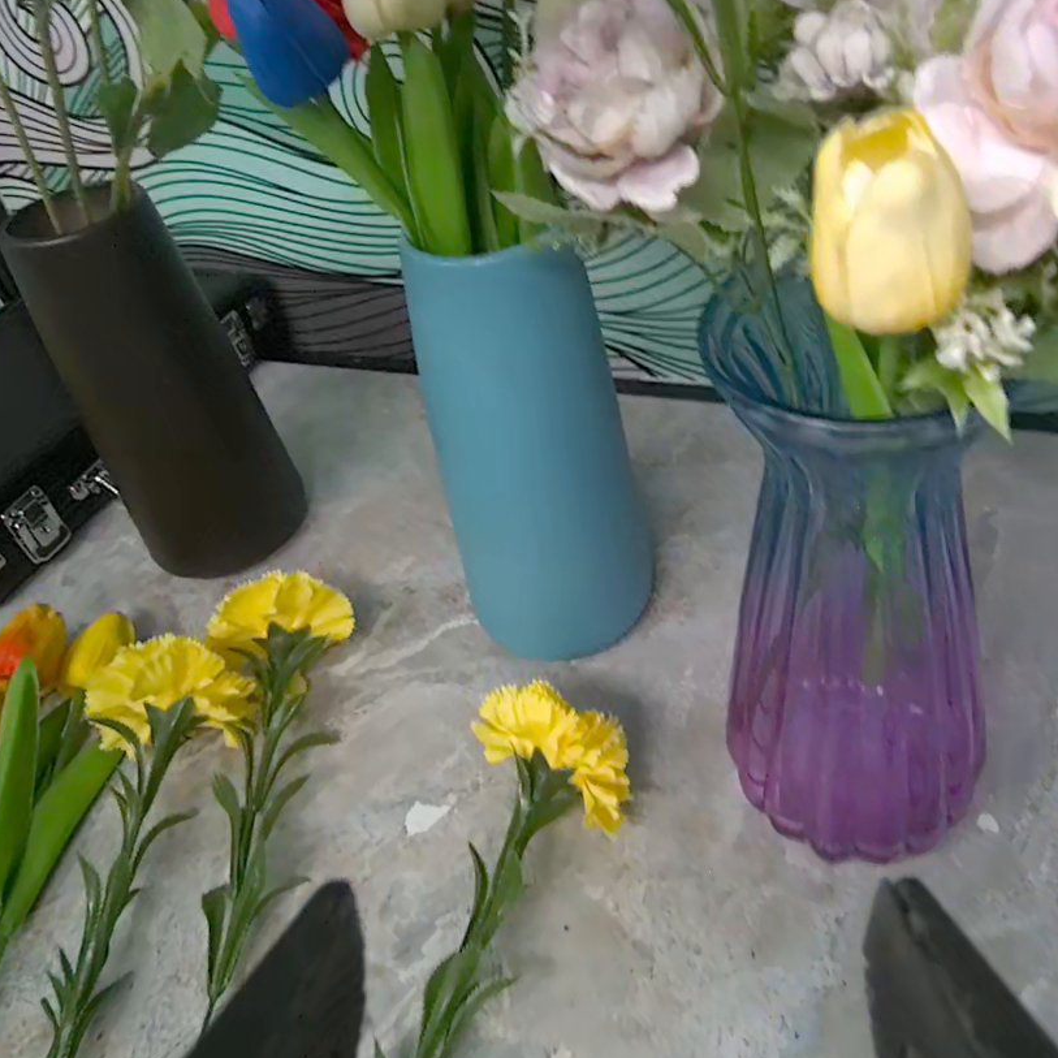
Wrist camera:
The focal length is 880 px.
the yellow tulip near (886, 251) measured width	0.03 m
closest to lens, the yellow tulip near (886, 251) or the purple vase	the yellow tulip
